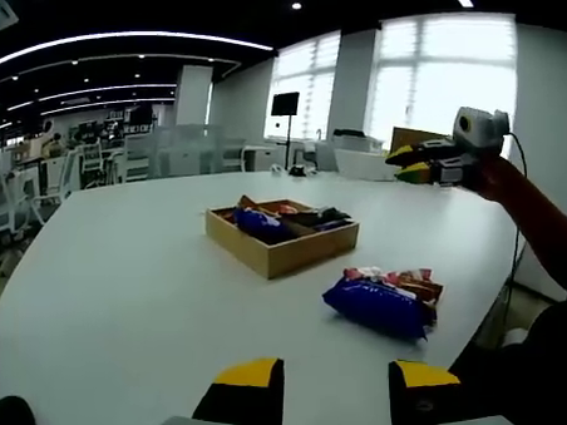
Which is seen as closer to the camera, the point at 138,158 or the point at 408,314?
the point at 408,314

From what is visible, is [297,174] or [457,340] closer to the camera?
[457,340]

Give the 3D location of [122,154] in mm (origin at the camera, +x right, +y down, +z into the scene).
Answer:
(-1825, -672, 2497)

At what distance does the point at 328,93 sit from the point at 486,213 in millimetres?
3075

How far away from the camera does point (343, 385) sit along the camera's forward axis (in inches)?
7.05

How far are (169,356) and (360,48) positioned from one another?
11.854 feet

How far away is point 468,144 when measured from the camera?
31.1cm

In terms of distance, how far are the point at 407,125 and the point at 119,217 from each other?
2782mm

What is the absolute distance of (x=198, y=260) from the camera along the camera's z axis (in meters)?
0.388

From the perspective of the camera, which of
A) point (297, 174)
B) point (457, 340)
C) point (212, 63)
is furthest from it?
point (212, 63)

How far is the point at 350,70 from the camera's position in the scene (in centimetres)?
299.8

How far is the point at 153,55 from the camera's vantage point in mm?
3956

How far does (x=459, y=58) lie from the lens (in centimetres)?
187.8

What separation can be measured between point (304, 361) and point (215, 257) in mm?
238

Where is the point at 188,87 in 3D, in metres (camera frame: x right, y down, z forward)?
(-2.122, -2.684, 4.952)

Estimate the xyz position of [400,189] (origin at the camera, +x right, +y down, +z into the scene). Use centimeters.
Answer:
(56.7, -11.9, 119.4)

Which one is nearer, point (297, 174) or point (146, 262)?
point (146, 262)

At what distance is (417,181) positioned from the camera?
1.069 feet

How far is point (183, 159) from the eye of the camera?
138.2 cm

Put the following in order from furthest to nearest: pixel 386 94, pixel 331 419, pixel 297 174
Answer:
pixel 386 94 > pixel 297 174 > pixel 331 419

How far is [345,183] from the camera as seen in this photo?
1188 mm

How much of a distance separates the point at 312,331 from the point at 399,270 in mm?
210

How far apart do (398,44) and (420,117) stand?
1.016m
